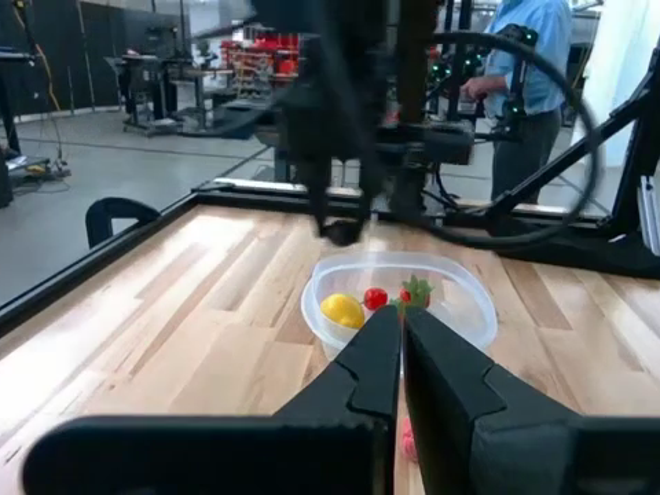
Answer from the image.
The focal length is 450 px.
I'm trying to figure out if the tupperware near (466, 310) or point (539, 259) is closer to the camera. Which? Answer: the tupperware near (466, 310)
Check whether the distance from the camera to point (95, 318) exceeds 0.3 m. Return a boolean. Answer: true
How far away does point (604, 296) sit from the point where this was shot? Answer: ~0.53 m
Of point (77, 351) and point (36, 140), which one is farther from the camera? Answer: point (36, 140)
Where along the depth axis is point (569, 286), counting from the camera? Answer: ~0.55 m
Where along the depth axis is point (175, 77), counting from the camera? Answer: ~4.49 m
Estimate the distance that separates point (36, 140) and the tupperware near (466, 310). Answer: ~4.59 m
